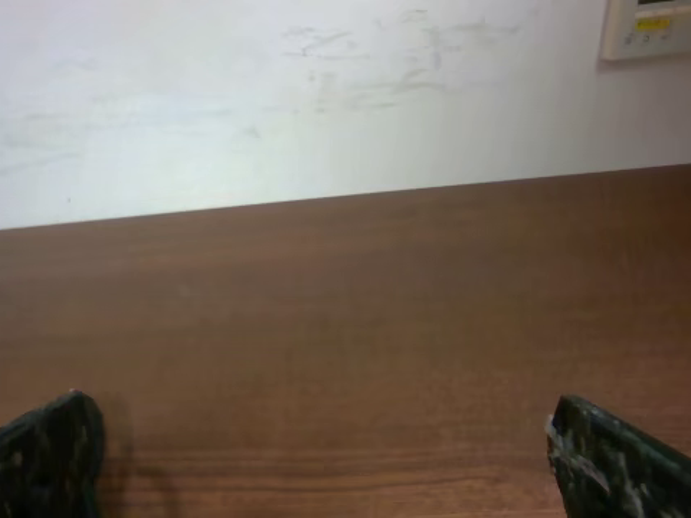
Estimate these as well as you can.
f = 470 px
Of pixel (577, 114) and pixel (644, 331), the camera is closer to pixel (644, 331).
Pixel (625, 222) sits fifty-one centimetres from the camera.
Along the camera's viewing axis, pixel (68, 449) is eight centimetres out.
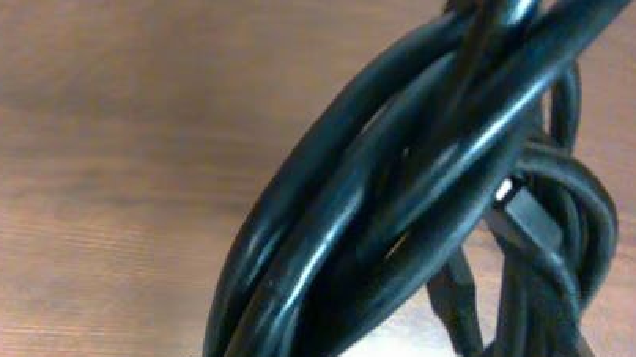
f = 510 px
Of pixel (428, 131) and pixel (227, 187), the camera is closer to pixel (428, 131).
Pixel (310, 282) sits eight centimetres from the camera.
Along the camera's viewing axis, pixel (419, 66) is nine centimetres out.
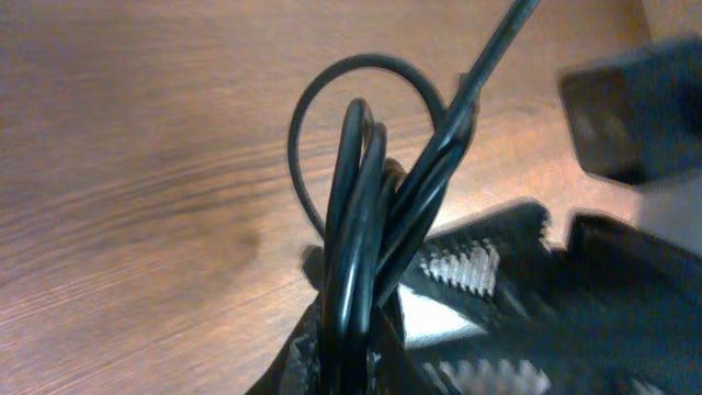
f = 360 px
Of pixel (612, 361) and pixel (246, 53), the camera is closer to pixel (612, 361).
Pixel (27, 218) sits twenty centimetres from the camera.
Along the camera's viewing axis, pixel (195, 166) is twenty-four centimetres out.
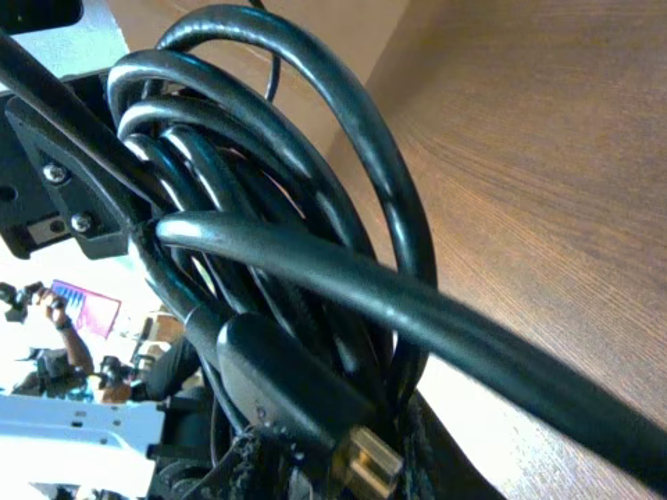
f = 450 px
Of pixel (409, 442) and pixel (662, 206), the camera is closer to pixel (409, 442).
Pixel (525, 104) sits forty-one centimetres from the camera.
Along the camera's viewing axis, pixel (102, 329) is two hundred forty-two centimetres out.
